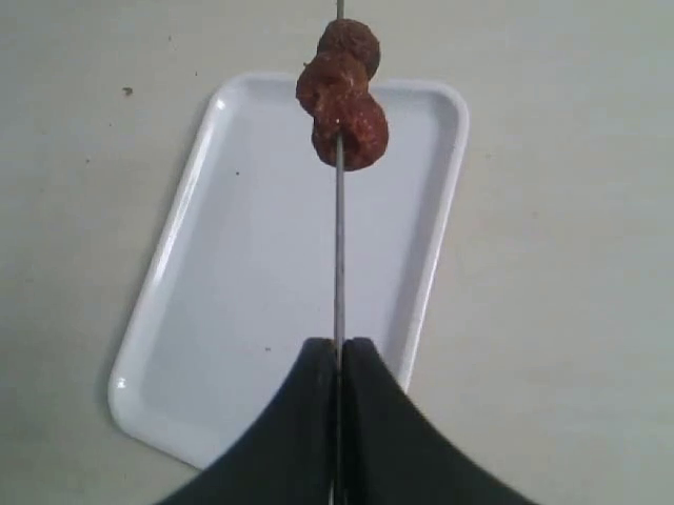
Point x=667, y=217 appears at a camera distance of 10.1 inches.
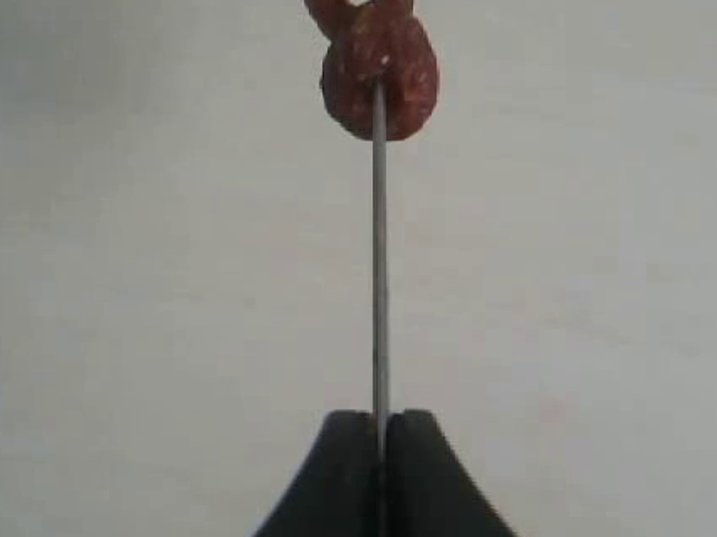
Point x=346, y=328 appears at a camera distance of 10.0 inches.
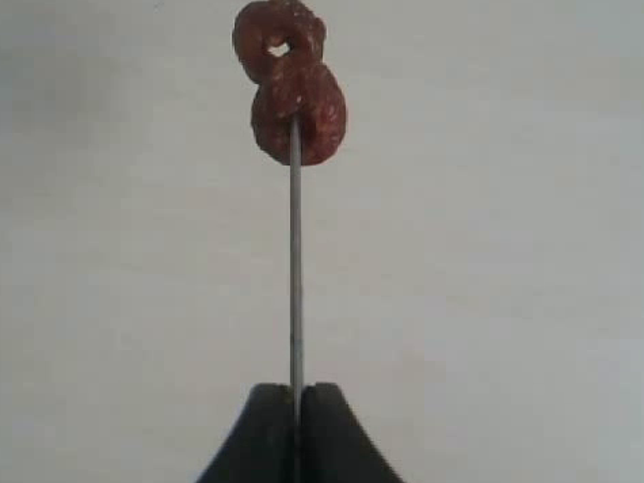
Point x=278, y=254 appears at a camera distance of 9.9 inches.
